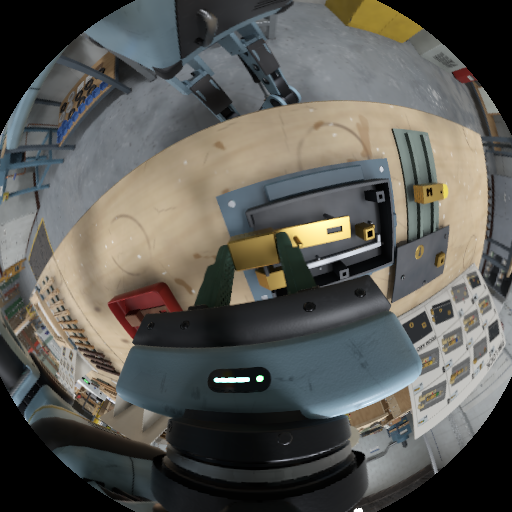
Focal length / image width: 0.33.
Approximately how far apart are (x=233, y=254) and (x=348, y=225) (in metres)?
0.110

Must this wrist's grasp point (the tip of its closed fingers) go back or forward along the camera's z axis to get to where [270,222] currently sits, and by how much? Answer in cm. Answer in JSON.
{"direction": "forward", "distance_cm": 3.7}

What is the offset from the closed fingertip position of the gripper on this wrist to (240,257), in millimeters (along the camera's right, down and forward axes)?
(-12, 8, -11)

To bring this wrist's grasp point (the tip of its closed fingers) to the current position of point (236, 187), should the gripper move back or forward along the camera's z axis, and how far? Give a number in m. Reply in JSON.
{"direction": "forward", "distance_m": 0.034}

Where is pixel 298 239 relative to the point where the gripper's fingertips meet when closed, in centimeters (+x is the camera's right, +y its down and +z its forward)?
(3.7, -0.7, -1.4)

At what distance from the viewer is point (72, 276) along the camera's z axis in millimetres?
252

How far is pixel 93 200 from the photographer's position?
3.227 ft

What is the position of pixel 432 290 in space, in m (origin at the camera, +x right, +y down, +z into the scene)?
(0.413, 0.081, 0.239)

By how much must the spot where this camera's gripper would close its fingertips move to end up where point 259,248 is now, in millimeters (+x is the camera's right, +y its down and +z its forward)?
(4, 1, -14)

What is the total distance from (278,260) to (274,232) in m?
0.024

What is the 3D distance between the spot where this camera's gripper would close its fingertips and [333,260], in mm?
107

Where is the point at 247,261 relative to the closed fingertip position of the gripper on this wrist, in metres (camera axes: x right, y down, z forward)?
(-0.006, 0.012, -0.009)

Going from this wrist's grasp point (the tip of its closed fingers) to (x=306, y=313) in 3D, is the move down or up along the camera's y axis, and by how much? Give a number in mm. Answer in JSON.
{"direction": "down", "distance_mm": 27}

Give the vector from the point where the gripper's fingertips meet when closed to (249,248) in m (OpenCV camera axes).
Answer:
(-0.004, 0.001, -0.014)

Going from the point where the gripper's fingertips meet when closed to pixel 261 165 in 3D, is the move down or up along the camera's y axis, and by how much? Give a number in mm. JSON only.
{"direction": "up", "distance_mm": 96}

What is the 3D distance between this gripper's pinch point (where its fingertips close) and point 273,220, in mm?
53

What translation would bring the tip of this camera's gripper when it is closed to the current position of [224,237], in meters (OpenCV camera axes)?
(-0.038, -0.016, 0.057)

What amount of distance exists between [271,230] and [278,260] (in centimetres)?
2.6

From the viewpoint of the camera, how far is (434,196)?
0.140 meters

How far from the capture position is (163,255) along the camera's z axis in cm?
22.1
